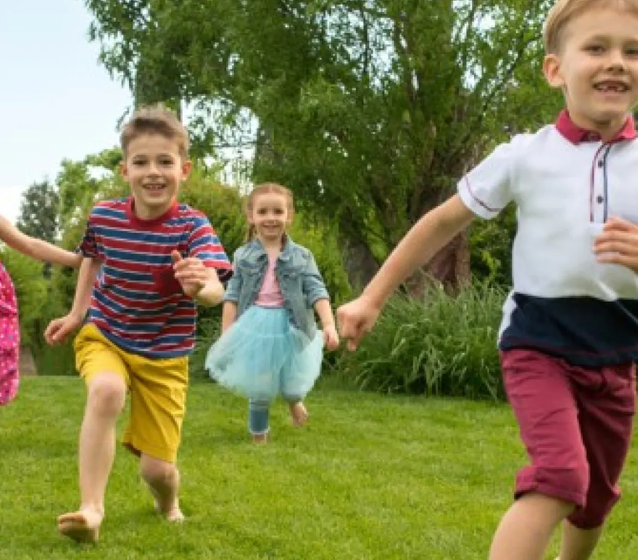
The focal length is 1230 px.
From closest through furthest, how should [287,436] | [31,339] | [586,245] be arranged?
[586,245], [287,436], [31,339]

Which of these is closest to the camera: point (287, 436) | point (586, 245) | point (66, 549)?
point (586, 245)

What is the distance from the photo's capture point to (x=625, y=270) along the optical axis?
3.21 metres

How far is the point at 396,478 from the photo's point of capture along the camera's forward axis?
662 centimetres

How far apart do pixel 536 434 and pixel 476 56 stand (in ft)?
40.3

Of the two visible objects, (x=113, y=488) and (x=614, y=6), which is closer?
(x=614, y=6)

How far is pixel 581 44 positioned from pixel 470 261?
48.9 feet

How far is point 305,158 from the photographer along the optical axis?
15.1 meters

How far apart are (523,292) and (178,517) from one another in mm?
2462

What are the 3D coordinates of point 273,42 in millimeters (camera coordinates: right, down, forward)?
(-555, -2933, 15512)

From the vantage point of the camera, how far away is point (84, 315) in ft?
17.1

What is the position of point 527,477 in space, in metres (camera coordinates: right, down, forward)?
(0.52, 0.49, 3.03)

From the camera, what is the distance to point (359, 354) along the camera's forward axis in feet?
44.3

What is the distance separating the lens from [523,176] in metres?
3.27

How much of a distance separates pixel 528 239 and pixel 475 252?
1483 cm

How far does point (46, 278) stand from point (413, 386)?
12761 mm

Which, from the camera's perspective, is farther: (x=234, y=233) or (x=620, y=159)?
(x=234, y=233)

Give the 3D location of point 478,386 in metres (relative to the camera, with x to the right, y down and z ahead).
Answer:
(1.59, 1.06, 12.19)

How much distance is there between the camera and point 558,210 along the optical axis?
10.6ft

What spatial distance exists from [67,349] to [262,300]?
12.6 meters

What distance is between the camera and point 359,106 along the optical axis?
14871 mm

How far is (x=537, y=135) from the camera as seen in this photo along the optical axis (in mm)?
3361

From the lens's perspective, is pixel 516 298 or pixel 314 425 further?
pixel 314 425
